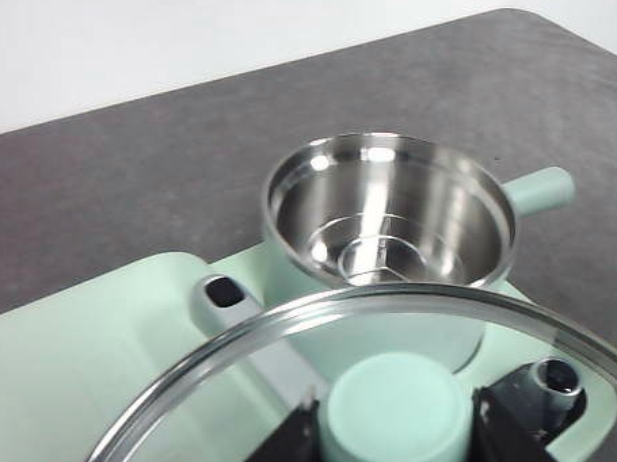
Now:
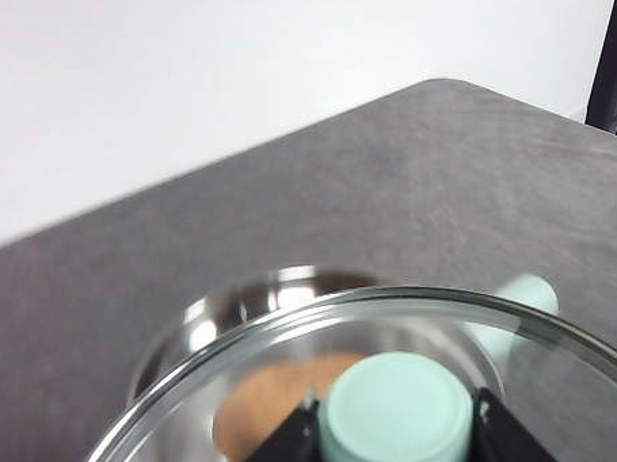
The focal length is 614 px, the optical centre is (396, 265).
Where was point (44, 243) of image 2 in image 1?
[166, 104]
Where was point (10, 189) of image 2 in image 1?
[145, 55]
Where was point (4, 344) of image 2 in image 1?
[140, 175]
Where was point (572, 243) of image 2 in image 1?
[604, 166]
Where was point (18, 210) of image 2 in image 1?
[149, 74]
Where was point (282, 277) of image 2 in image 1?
[369, 136]
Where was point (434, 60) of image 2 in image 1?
out of view
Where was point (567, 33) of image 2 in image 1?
out of view
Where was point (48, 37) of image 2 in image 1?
out of view
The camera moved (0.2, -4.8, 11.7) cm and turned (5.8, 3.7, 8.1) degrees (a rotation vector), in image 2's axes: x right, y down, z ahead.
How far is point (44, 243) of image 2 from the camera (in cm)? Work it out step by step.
Match in image 1: (166, 104)
Lens distortion: small
With the camera's turn undone = (166, 104) rotated by (-5.8, -3.7, -8.1) degrees = (108, 202)
Parallax in x = 108 - 44 = 64 px
Pixels from centre = 108 - 396 = -288 px
Depth = (focal length × move right - pixels from centre × move ahead) / parallax = (614 × 0.2 - (-288) × 11.7) / 64 = (122.8 - (-3369.6)) / 64 = 3492.4 / 64 = 54.6 cm
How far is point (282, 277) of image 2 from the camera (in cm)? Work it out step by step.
Match in image 1: (369, 136)
Lens distortion: small
With the camera's turn undone = (369, 136) rotated by (-5.8, -3.7, -8.1) degrees = (317, 207)
Parallax in y = 207 - 277 = -70 px
Pixels from centre = 207 - 265 = -58 px
Depth = (focal length × move down - pixels from centre × move ahead) / parallax = (614 × (-4.8) - (-58) × 11.7) / (-70) = (-2947.2 - (-678.6)) / (-70) = -2268.6 / (-70) = 32.4 cm
